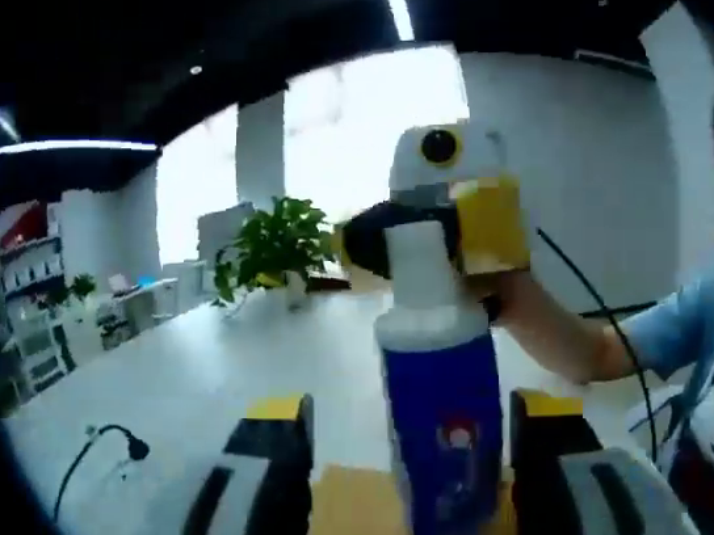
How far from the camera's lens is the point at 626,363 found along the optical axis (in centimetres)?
20.5

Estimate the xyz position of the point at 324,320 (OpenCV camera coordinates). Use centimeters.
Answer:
(-8.6, 13.8, 71.4)

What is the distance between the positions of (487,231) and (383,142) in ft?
8.190

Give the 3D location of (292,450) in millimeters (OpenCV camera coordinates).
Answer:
(-22, 55, 70)

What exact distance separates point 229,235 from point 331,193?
1091 millimetres

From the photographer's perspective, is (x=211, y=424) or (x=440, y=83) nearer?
(x=211, y=424)

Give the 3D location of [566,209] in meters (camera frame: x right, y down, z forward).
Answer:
(1.740, -0.529, 1.815)

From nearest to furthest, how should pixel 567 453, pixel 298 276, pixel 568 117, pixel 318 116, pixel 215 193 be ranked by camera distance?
pixel 567 453, pixel 298 276, pixel 568 117, pixel 318 116, pixel 215 193

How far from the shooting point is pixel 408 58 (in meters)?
2.054

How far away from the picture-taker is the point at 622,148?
145.6 cm

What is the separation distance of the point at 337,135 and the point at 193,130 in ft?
7.082

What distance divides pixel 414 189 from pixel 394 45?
9.292 ft

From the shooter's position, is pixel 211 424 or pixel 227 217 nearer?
pixel 211 424

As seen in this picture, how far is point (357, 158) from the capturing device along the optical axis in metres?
2.389

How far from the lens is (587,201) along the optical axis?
1.722 metres

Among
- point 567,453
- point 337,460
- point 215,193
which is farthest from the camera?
point 215,193

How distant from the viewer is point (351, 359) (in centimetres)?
47.8

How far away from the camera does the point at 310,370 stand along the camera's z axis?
457 mm

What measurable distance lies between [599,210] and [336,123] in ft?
8.338

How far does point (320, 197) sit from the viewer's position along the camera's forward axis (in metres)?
2.557

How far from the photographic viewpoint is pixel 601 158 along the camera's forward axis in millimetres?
1580

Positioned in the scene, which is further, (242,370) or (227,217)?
(227,217)

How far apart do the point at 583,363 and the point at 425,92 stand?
8.320ft
